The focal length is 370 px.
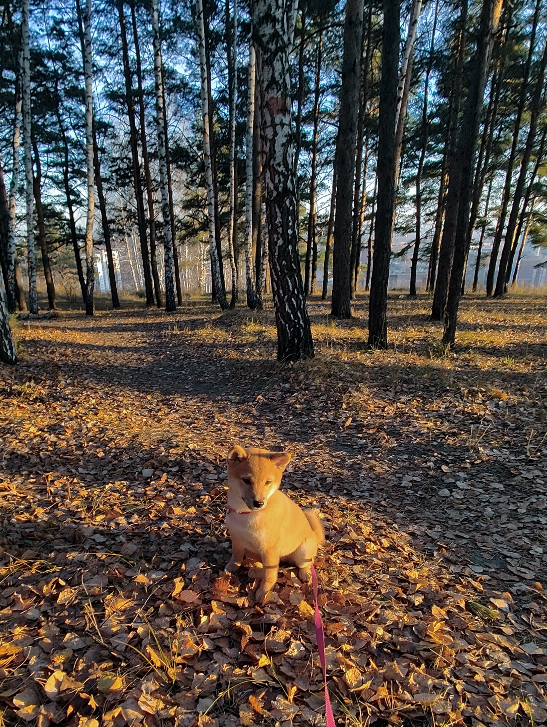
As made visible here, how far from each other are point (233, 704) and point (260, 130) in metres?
8.71

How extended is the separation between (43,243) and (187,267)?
28704mm

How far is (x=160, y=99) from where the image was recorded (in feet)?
51.0

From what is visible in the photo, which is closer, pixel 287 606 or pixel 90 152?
pixel 287 606

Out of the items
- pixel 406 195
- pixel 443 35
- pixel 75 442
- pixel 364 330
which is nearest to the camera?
pixel 75 442

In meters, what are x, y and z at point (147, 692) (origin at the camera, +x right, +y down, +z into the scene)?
(-0.71, 1.84, 2.06)

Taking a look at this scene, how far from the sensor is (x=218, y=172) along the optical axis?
2414cm

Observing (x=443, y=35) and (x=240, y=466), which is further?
(x=443, y=35)

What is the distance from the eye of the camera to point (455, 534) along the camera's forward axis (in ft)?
12.4

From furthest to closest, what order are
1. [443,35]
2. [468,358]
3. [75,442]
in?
[443,35] > [468,358] > [75,442]

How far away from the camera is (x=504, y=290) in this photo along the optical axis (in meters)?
22.9

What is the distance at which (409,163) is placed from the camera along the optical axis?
23.6 meters

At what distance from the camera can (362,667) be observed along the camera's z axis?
230 cm

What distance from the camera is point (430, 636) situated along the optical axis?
252cm

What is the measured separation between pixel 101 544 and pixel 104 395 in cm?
464

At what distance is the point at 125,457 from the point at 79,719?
11.1 ft

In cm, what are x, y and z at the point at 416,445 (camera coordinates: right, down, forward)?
(217, 125, 559)

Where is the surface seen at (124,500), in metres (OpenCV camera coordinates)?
(-1.64, 1.51, 4.06)

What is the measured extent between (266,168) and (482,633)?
7.91 metres

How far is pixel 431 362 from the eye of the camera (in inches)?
334

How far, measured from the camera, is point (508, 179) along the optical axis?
20.6 metres

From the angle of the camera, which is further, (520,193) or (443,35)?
(520,193)

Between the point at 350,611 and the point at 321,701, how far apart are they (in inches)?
26.8
